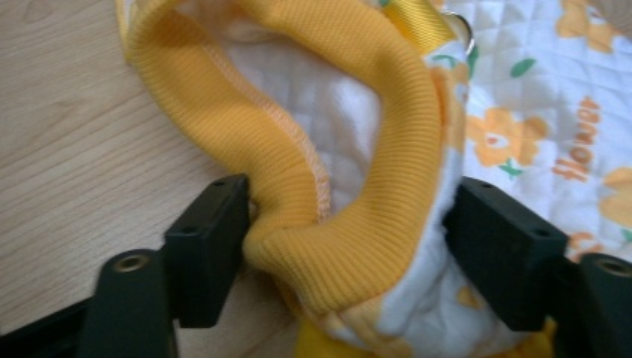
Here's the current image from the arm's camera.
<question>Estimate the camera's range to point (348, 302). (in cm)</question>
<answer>Point (348, 302) sits about 6.9cm away.</answer>
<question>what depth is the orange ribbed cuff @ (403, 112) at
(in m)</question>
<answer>About 0.084m.</answer>
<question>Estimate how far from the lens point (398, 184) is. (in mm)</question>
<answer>About 76mm.</answer>
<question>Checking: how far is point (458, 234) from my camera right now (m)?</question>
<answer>Roughly 0.078m from the viewpoint.</answer>
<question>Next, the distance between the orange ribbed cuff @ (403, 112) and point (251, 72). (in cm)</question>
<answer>They're about 5.4cm apart.</answer>
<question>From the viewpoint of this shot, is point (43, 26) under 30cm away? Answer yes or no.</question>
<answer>Yes.</answer>
